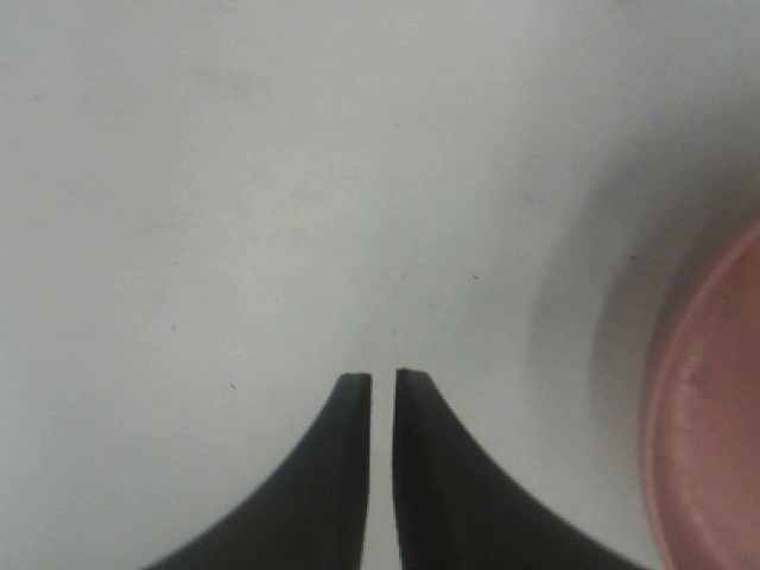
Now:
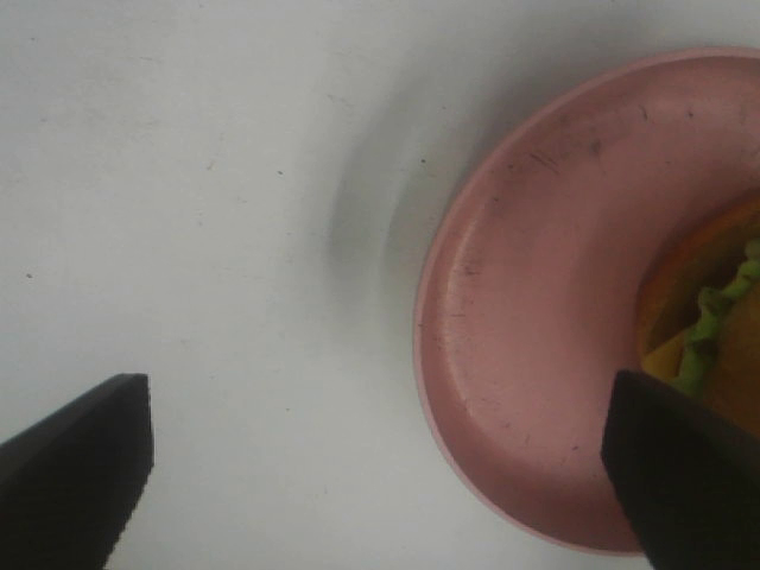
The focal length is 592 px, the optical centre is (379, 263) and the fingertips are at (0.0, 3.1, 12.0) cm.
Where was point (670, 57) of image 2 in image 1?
out of view
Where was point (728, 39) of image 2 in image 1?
out of view
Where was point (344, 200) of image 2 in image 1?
[546, 302]
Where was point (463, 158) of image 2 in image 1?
[681, 252]
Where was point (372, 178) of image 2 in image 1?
[575, 278]
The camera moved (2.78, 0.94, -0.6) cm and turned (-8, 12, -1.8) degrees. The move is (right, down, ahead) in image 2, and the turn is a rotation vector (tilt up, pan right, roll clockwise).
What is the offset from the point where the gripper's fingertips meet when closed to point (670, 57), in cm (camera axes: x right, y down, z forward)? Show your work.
Same point in image 1: out of view, so can't triangulate
Estimated depth ~ 20.3 cm
Right of the camera ~ 9.8 cm
Down from the camera ~ -7.0 cm
From the fingertips = (right, down, depth) - fingertips = (9.8, -7.0, 20.3) - (0.0, 3.1, 12.0) = (9.8, -10.1, 8.3) cm
Would closing now pinch that exact spot? no
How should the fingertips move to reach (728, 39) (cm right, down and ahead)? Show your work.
Same point in image 1: out of view, so can't triangulate
Estimated depth ~ 23.3 cm
Right of the camera ~ 13.6 cm
Down from the camera ~ -8.7 cm
From the fingertips = (right, down, depth) - fingertips = (13.6, -8.7, 23.3) - (0.0, 3.1, 12.0) = (13.6, -11.8, 11.3) cm
Would closing now pinch that exact spot? no
